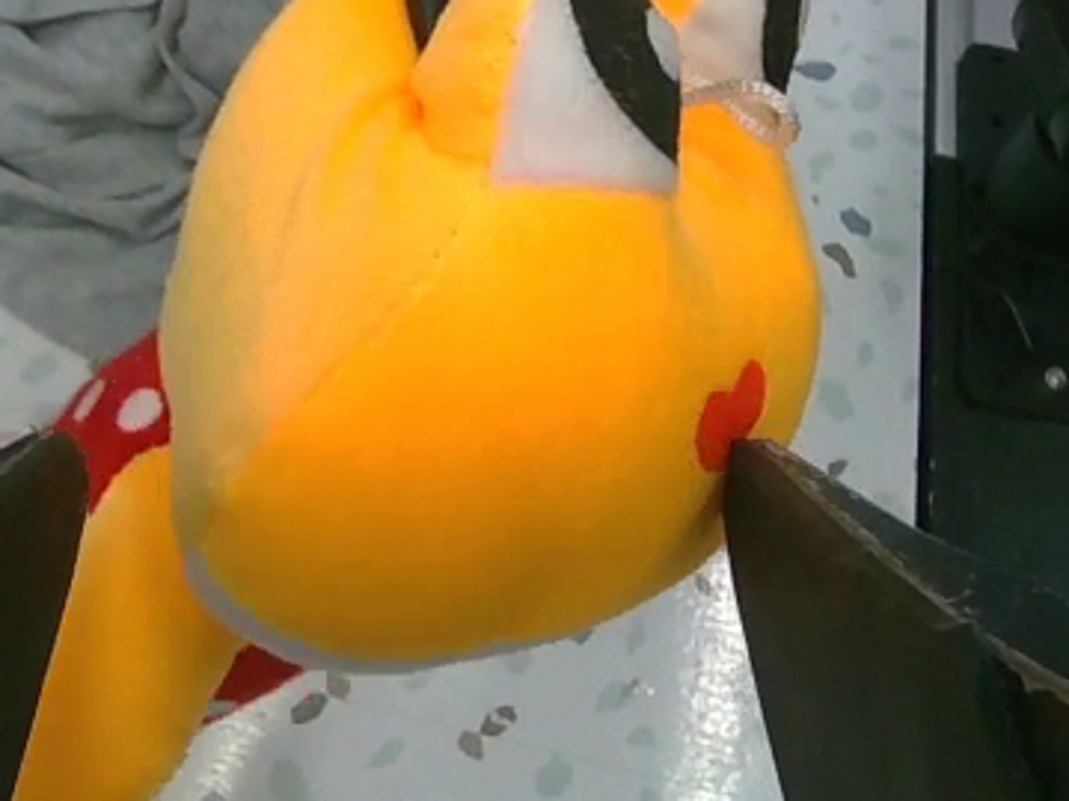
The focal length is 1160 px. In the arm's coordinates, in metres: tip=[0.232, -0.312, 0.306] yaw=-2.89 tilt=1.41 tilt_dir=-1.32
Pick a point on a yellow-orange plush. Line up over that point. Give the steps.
Yellow-orange plush: at (488, 307)
Spot straight below the gripper: (400, 461)
Gap right in the picture ≈ 0.008 m
Gap up in the picture ≈ 0.001 m
Picture right, in the arm's axes = (cos(yaw), sin(yaw)) = (cos(-2.89), sin(-2.89)) = (-0.969, -0.249)
Picture up, in the arm's axes = (-sin(yaw), cos(yaw)) = (0.249, -0.969)
Move = gap right × picture right + gap up × picture up = 0.008 × (-0.969, -0.249) + 0.001 × (0.249, -0.969) = (-0.008, -0.003) m
Goal = tip + move = (0.232, -0.312) + (-0.008, -0.003) = (0.224, -0.315) m
Distance to move = √((-0.008)² + (-0.003)²) = 0.009 m
Lined up to begin with (within 0.02 m)? 0.009 < 0.02, so yes
